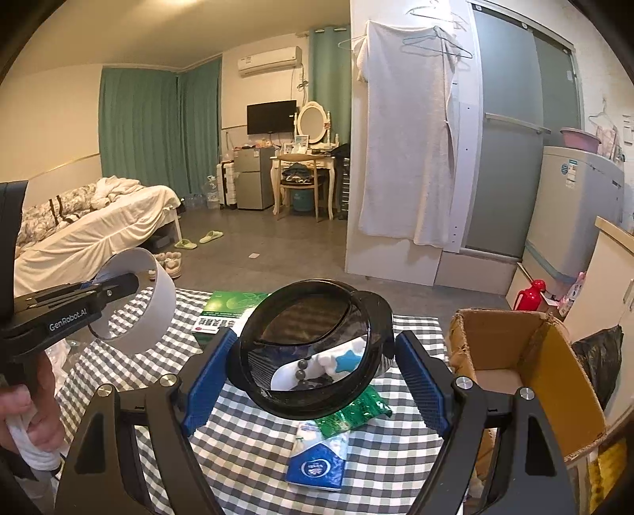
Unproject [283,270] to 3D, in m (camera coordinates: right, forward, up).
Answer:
(-0.234, 1.694, -0.030)

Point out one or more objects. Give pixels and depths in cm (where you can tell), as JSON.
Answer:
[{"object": "bead string", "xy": [300, 370]}, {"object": "open cardboard box", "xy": [515, 356], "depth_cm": 34.4}, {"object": "blue tissue pack", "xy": [317, 464], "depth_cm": 17.3}, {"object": "dark round lidded container", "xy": [312, 317], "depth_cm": 10.7}, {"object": "green packet", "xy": [352, 414], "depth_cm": 21.3}]

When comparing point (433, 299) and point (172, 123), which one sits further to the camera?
point (172, 123)

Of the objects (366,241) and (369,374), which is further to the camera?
(366,241)

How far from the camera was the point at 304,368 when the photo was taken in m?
0.093

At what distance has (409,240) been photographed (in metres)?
1.410

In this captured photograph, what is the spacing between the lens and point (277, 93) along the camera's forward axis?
260.9 cm

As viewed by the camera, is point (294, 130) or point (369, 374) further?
point (294, 130)

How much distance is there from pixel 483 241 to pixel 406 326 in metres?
1.367

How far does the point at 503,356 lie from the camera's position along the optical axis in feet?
1.145

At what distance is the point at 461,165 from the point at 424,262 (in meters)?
0.656

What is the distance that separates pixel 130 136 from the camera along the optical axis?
7.964 feet

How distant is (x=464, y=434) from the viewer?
0.147 feet

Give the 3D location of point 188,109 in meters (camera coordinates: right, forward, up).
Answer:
(-2.183, 3.099, 2.661)

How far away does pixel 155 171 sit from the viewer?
3139mm

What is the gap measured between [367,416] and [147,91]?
449.7 cm

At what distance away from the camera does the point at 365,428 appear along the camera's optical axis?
0.219m

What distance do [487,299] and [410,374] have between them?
1.690m
